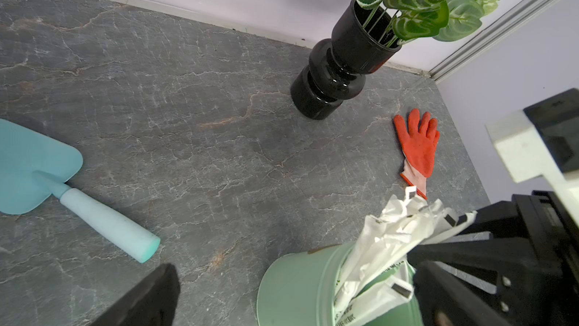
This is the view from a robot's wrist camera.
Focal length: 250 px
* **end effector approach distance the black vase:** 28.5 cm
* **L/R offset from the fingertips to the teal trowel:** 26.6 cm left
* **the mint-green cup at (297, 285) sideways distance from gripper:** 0.5 cm right
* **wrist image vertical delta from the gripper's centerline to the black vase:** 2.9 cm up
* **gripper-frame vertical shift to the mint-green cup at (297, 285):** 12.8 cm down
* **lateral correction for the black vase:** right
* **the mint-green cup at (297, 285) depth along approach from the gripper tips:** 8.2 cm
